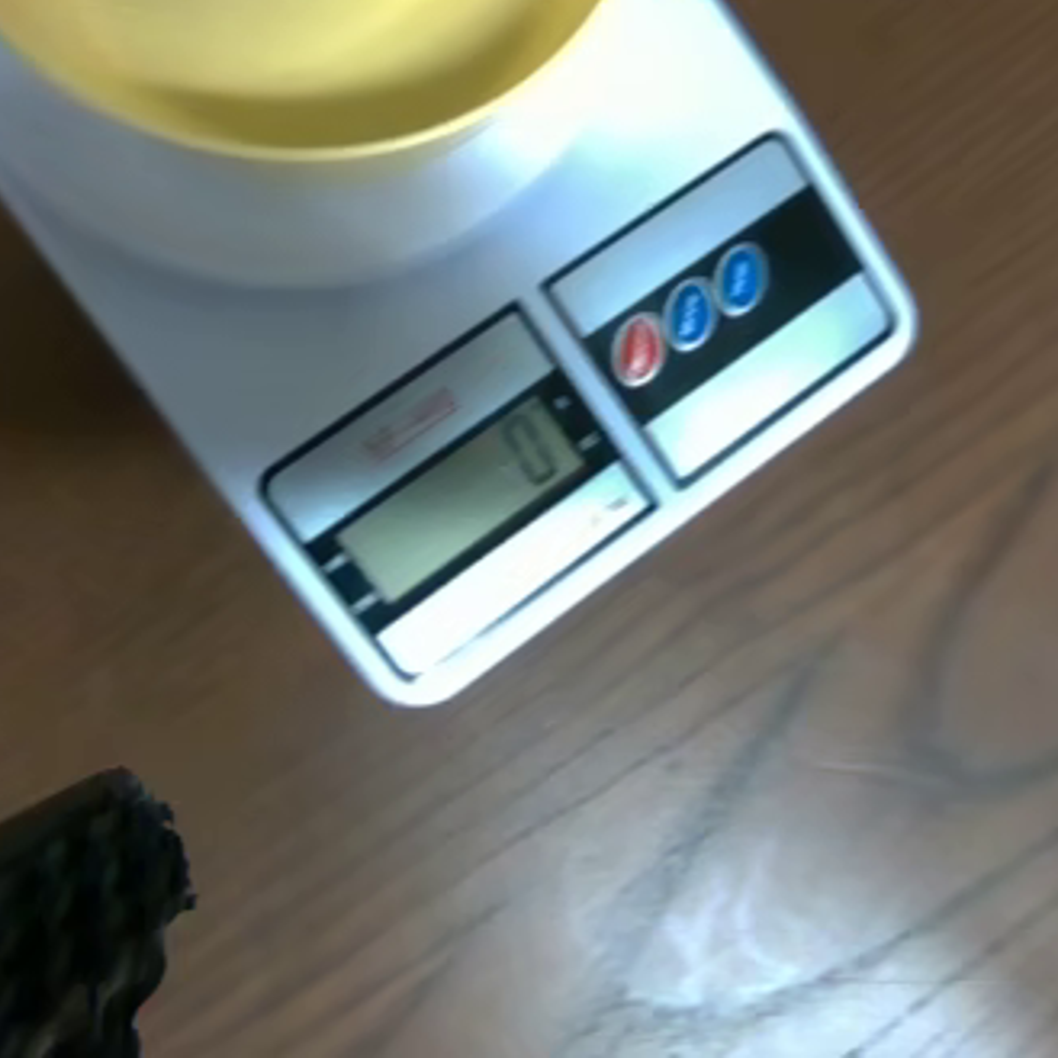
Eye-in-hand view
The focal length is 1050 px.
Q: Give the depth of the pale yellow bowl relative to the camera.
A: Maybe 0.201 m.
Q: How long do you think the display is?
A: 0.052 m, roughly.
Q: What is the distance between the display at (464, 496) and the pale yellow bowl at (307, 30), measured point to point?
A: Around 0.097 m.
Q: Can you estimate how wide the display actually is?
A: roughly 0.019 m
